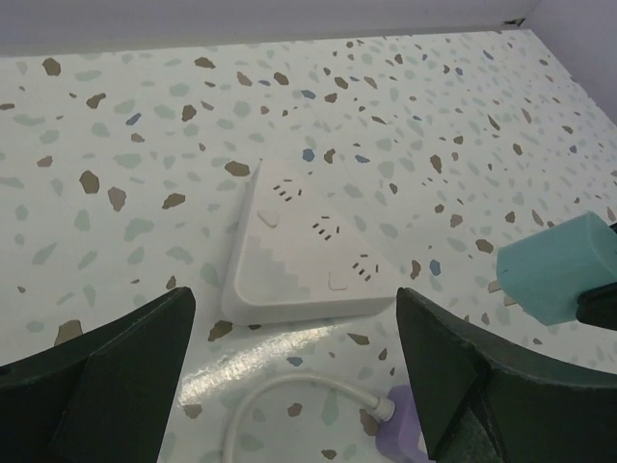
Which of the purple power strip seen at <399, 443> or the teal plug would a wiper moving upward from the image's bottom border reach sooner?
the purple power strip

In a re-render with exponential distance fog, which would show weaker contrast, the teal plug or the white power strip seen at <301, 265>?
the white power strip

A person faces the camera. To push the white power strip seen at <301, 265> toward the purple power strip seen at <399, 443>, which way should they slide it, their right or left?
left

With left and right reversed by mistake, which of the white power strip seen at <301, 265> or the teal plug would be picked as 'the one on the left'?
the teal plug

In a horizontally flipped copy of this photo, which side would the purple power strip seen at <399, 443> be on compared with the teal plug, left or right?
right

